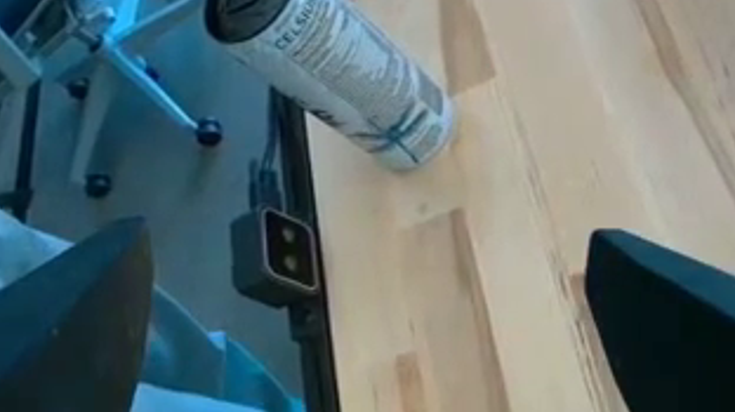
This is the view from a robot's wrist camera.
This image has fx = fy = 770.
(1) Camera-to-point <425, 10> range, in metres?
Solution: The depth is 0.50 metres.
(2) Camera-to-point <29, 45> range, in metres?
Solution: The depth is 1.77 metres.
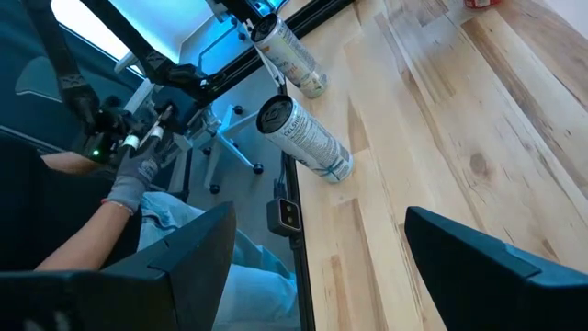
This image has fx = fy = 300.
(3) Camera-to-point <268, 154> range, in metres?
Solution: The depth is 1.86 metres.
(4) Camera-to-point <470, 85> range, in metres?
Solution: The depth is 0.40 metres.
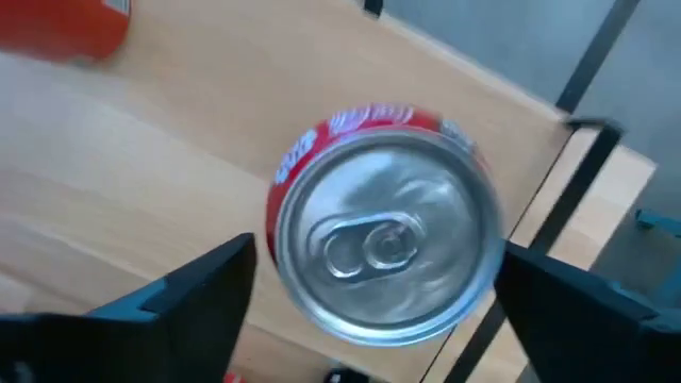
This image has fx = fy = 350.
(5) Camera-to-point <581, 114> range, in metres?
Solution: The depth is 1.12 metres.
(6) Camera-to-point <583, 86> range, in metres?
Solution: The depth is 1.09 metres.
